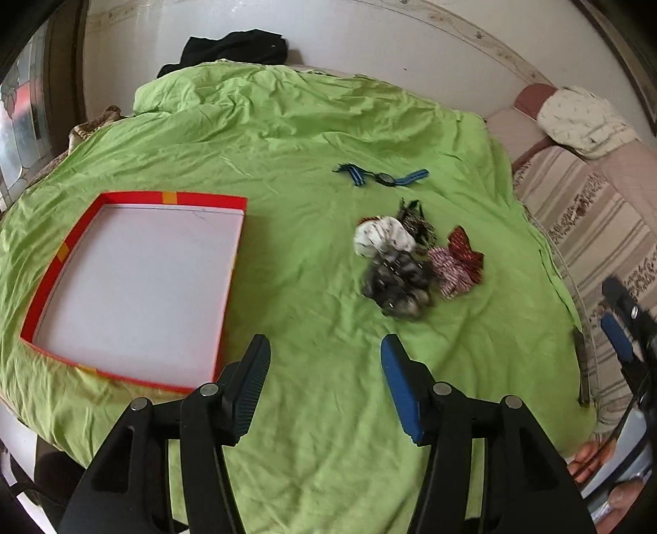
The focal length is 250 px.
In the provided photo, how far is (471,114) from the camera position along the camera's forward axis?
1.694 feet

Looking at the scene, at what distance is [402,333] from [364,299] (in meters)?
0.061

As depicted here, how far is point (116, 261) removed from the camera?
0.758 ft

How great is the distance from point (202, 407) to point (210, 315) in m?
0.184

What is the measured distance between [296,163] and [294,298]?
312mm

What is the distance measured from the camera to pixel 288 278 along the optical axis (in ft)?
0.958

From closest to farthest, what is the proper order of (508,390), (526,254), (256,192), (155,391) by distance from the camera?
(155,391), (508,390), (256,192), (526,254)

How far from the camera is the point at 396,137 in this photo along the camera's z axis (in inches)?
20.71

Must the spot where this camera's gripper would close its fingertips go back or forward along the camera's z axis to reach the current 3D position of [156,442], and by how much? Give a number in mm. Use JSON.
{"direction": "back", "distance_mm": 80}

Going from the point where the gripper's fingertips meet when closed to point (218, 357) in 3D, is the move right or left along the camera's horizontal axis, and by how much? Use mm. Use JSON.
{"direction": "left", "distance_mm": 96}

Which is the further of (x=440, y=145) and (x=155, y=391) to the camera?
(x=440, y=145)

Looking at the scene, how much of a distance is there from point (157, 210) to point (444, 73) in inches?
37.67

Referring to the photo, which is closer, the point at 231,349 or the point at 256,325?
the point at 231,349

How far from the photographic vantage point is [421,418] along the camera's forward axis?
64mm

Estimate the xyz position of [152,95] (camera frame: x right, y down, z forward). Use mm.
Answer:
(-487, -496, 439)

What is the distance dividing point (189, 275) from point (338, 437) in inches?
8.84

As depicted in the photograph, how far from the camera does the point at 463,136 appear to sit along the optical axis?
51.8 cm

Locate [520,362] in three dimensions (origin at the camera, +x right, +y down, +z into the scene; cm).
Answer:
(27.7, 12.7, 26.6)

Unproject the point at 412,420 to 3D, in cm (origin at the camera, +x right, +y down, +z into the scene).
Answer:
(2.7, 4.7, 6.7)

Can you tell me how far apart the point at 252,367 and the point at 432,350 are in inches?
8.78

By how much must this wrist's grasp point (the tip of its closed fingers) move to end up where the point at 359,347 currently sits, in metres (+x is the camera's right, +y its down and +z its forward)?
(0.034, 0.041, 0.121)

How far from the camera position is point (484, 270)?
0.377 meters

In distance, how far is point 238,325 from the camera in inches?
9.32

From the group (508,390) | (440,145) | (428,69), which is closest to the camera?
(508,390)

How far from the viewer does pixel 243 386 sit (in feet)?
0.251

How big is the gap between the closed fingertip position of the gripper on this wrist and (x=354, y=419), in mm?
120

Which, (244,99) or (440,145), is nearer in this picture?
(244,99)
